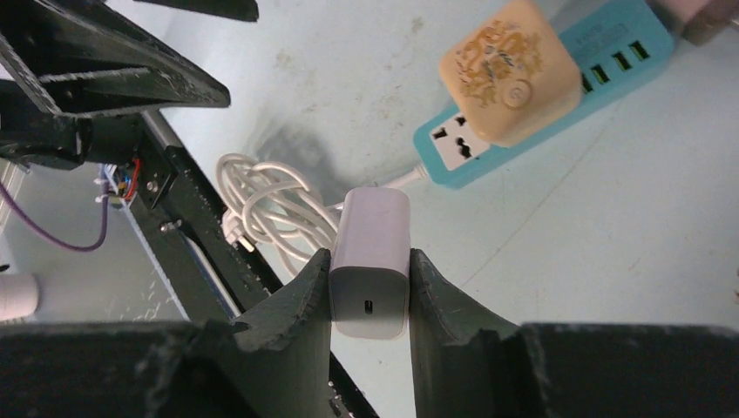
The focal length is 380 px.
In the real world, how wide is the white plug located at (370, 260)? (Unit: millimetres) approximately 25 millimetres
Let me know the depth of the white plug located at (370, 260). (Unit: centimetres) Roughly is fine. approximately 12 centimetres
